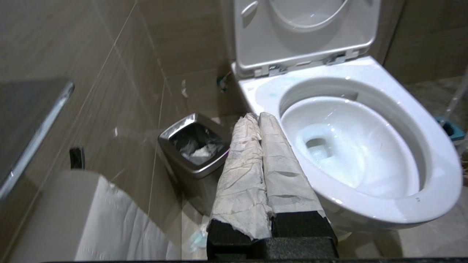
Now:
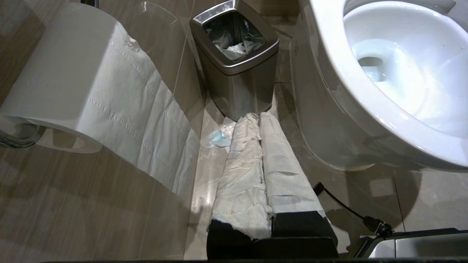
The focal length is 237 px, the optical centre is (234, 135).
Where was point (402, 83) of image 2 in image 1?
[345, 155]
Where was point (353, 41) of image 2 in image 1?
[297, 129]
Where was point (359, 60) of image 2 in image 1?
[306, 143]
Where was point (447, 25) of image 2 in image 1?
[359, 107]
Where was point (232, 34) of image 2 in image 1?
[196, 139]
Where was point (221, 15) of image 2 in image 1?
[184, 128]
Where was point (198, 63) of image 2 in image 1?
[170, 169]
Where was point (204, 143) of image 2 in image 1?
[186, 247]
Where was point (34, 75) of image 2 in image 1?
[33, 238]
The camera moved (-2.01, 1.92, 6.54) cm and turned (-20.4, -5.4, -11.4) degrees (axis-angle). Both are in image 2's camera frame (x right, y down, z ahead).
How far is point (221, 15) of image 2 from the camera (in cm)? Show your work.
Same point in image 1: (184, 128)
Lens distortion: small
Without the rotation = (184, 128) rotated by (20.4, 5.4, 11.4) degrees = (215, 32)
Disparity in y = 32 - 15 = 17 px
Pixels from centre = 32 - 135 = -103 px
Depth = (focal length * move down - pixels from centre * move ahead) / disparity = (237 * 1.92 - (-103) * 6.54) / 17 = (455.04 - (-673.62)) / 17 = 1128.66 / 17 = 66.4 cm
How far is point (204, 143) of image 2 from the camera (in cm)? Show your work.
Same point in image 1: (186, 247)
Lens distortion: small
Without the rotation = (186, 247) rotated by (20.4, 5.4, 11.4) degrees = (201, 147)
Disparity in y = 147 - 143 = 4 px, too small to triangulate
Depth ≈ 80.7 cm
